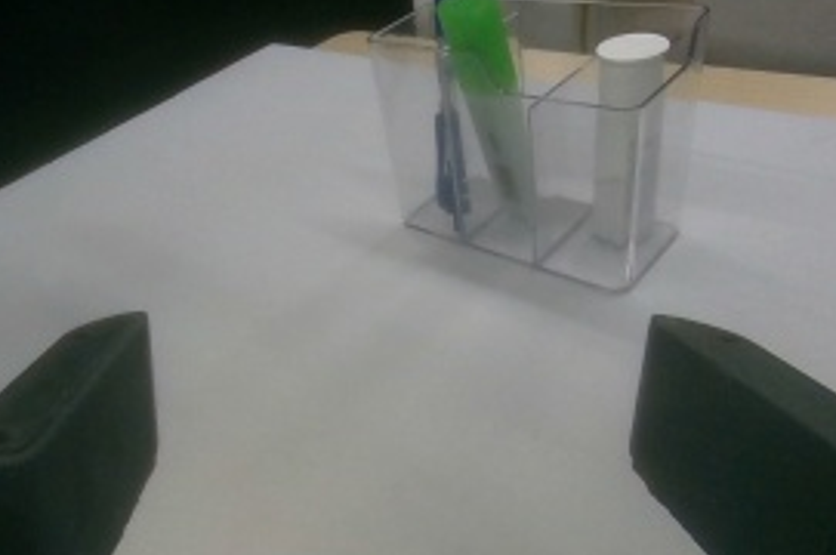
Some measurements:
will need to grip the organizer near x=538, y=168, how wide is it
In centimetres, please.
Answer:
My estimate is 13 centimeters.
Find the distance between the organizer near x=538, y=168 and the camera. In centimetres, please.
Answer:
The camera is 28 centimeters from the organizer near x=538, y=168.
